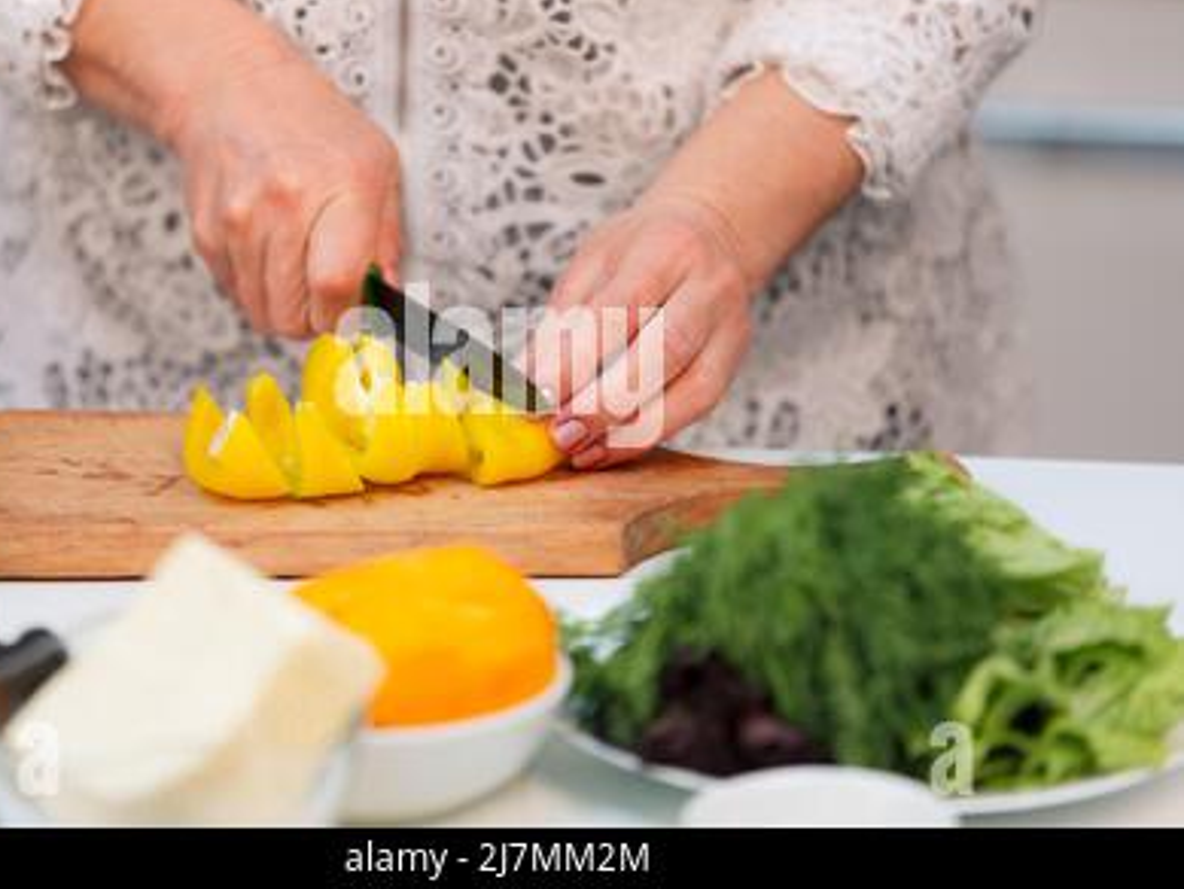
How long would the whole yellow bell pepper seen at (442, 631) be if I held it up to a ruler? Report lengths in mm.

Roughly 94 mm at its longest.

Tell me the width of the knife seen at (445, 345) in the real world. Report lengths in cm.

I'd put it at 2.5 cm.

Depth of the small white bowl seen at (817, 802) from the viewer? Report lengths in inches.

Roughly 46.2 in from the viewpoint.

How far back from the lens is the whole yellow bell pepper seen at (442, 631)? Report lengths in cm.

I'd say 123.5 cm.

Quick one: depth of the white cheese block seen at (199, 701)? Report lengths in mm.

Around 1108 mm.

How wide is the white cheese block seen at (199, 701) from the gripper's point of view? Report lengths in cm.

11.1 cm wide.

